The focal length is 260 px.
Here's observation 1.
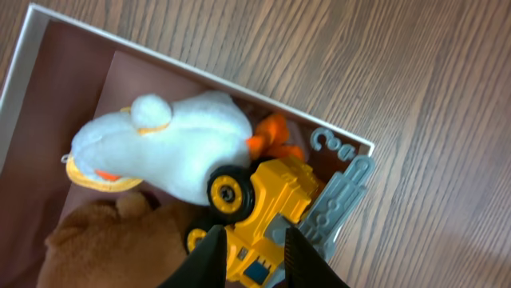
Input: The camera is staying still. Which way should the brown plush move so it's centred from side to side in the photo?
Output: Right
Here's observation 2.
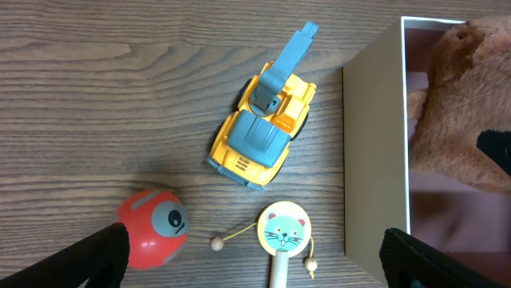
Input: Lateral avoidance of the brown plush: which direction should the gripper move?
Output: Left
